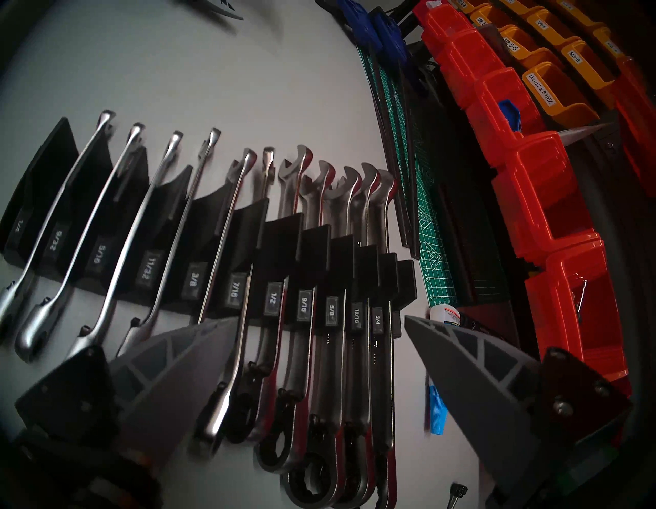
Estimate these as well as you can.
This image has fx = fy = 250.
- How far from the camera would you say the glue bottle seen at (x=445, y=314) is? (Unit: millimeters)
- Approximately 215 mm.
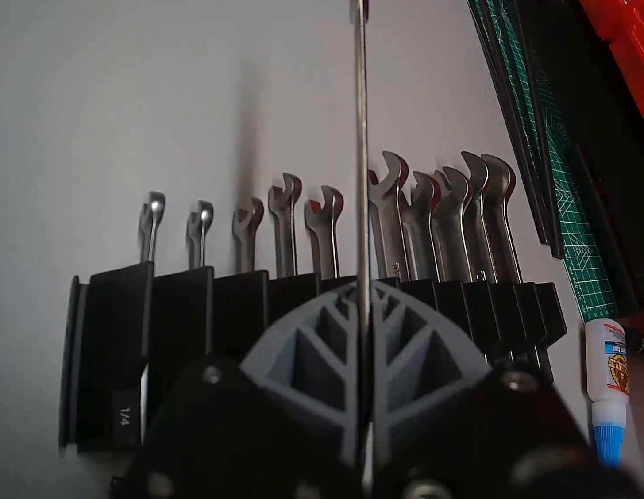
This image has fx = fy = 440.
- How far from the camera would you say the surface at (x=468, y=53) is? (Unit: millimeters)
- Approximately 347 mm.
